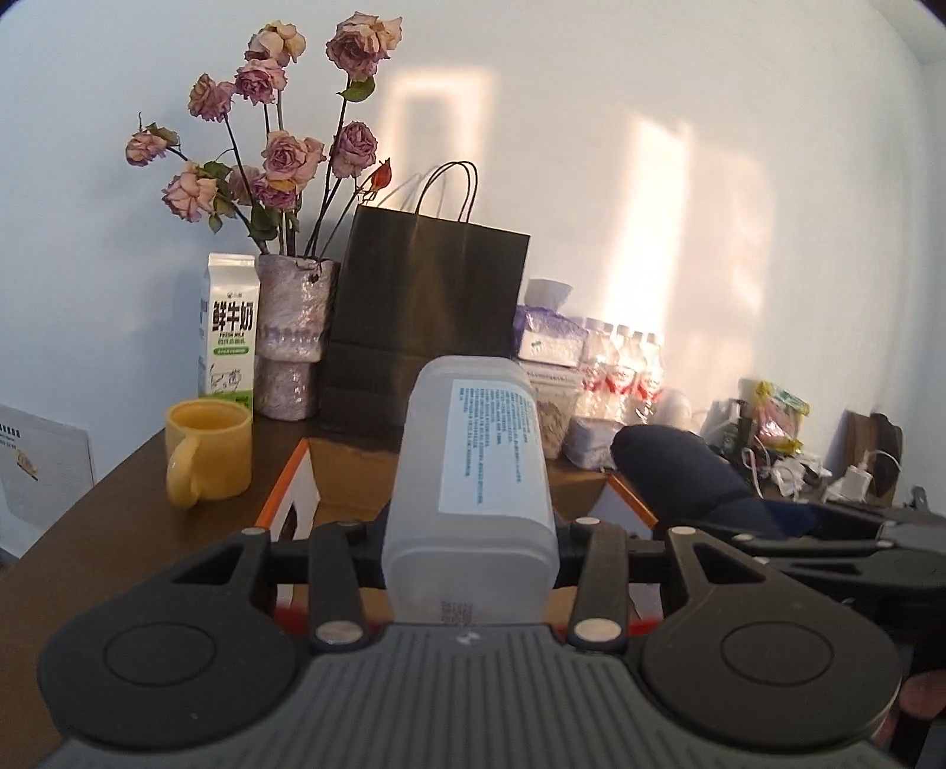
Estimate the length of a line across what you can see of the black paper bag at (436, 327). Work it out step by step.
True size ≈ 26.0 cm
Opposite edges: (334, 306), (512, 343)
Size in pixels = √((512 − 334)² + (343 − 306)²) = 182 px
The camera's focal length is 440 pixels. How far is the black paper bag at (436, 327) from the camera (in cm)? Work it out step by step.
Distance from the camera = focal length × true size ÷ size in pixels = 440 × 26.0 ÷ 182 = 62.9 cm
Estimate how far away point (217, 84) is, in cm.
40.1
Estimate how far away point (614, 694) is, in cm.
4.5
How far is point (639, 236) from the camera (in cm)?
73.2
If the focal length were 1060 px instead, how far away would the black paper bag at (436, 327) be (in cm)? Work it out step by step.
Distance from the camera = focal length × true size ÷ size in pixels = 1060 × 26.0 ÷ 182 = 151.4 cm
